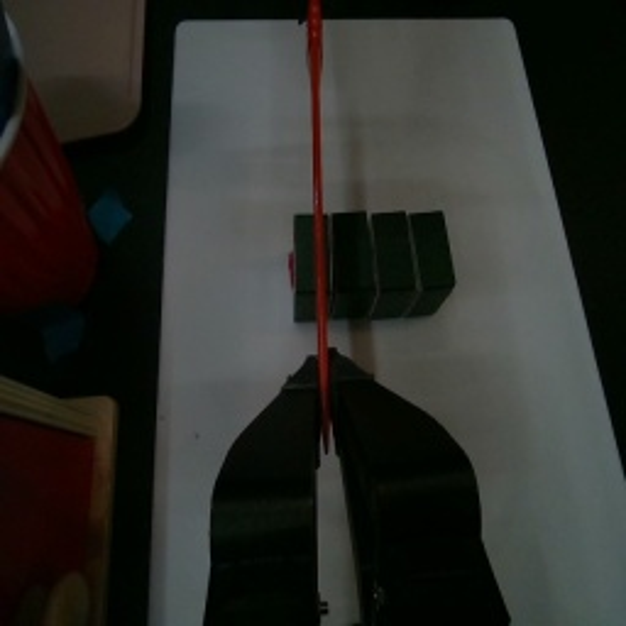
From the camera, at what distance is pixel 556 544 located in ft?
0.645

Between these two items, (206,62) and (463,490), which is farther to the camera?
(206,62)

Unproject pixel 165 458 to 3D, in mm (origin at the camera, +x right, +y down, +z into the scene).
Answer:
(-81, 59, 203)

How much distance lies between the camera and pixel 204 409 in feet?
0.692

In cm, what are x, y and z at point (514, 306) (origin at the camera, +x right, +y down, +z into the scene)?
(12.3, -0.3, 23.1)

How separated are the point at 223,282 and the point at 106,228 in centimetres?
8.2

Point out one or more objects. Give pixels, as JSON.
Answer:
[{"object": "sushi roll", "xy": [370, 267]}]

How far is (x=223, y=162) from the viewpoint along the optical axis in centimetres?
25.3

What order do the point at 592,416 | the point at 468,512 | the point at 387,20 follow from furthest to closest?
1. the point at 387,20
2. the point at 592,416
3. the point at 468,512

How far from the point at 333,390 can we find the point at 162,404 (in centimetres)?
13.6

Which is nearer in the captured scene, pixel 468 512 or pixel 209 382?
pixel 468 512

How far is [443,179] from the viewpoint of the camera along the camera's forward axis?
0.253m

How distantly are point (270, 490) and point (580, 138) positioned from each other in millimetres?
304

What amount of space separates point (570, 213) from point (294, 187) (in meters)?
0.185

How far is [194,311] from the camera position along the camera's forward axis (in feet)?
0.742

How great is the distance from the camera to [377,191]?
0.252 metres

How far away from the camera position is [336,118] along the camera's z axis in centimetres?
26.7

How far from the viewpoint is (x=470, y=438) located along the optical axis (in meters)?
0.210
